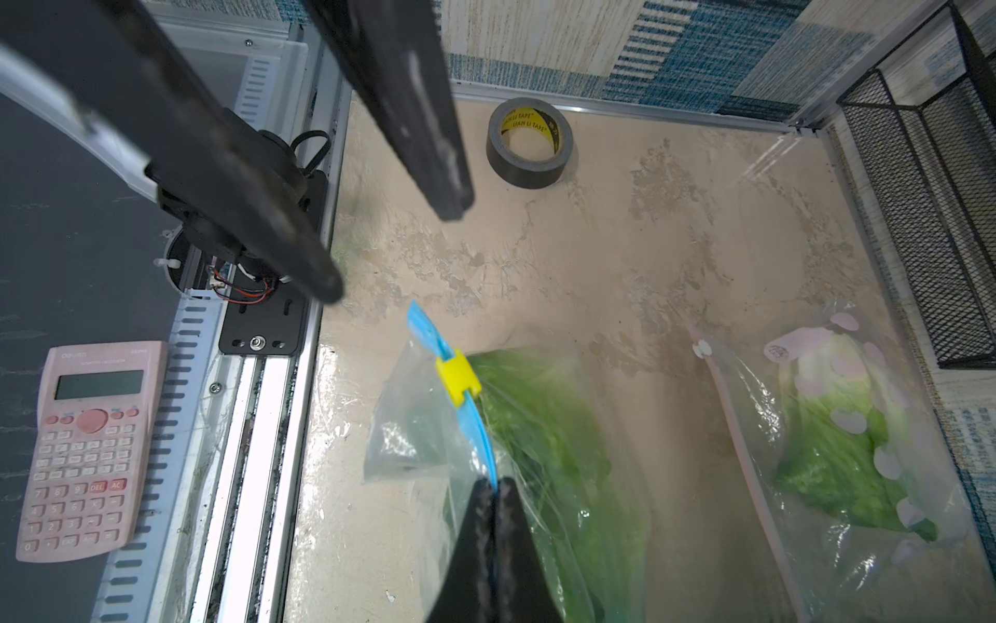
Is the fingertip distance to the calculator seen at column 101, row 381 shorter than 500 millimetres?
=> yes
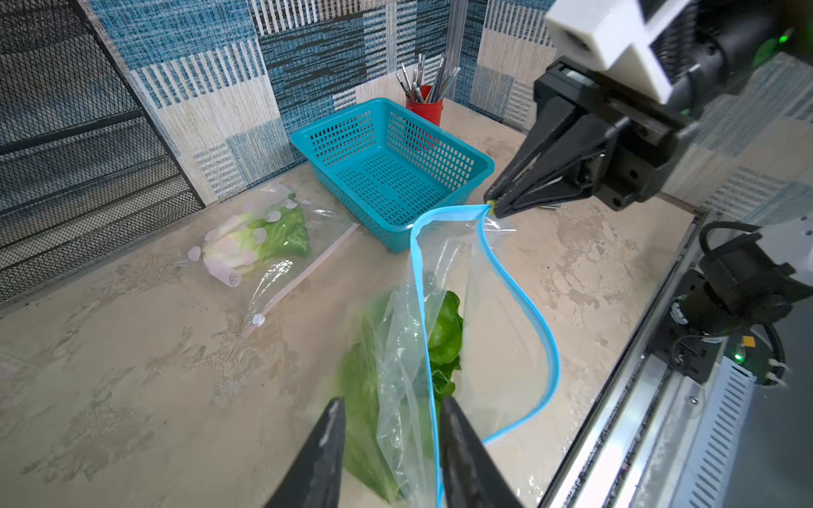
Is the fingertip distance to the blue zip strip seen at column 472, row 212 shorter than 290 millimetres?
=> yes
